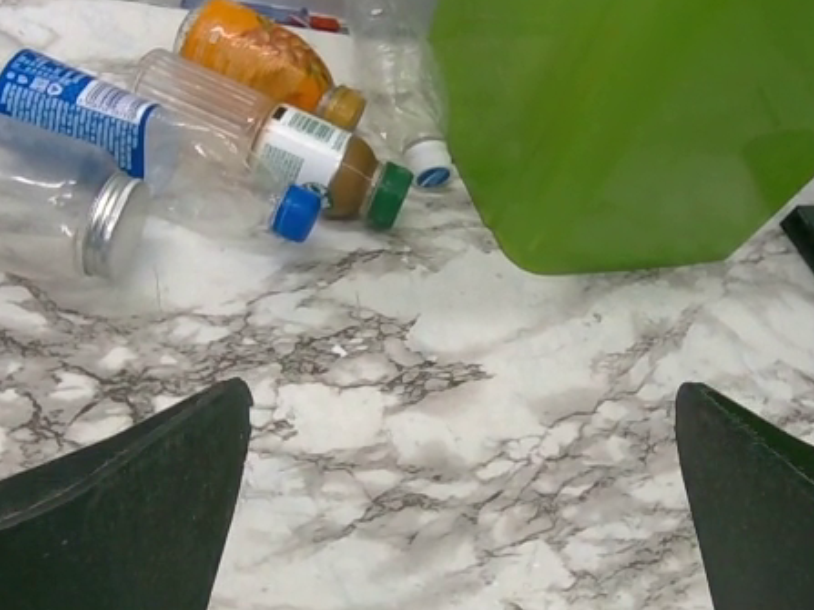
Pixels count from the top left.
Question: Looking at this frame, how far are the fingertips from the white cap seen at 428,159? I need it in inches. Use a full sentence.
Answer: The distance separating the white cap seen at 428,159 from the fingertips is 14.3 inches.

Question: fingertips to the marble, forward component along the tool axis only? I need it in inches. Use a full sentence.
Answer: The fingertips would draw level with the marble after a forward move of 2.2 inches.

Question: what's the side-to-side gap from the fingers to the marble
I need it in inches. Use a full sentence.
Answer: To line the gripper up with the marble, it needs to move 0.4 inches left.

Question: my fingertips and the orange bottle seen at 223,35: how far apart? I need it in inches. Use a full sentence.
Answer: The orange bottle seen at 223,35 sits 15.0 inches from the gripper's fingertips.

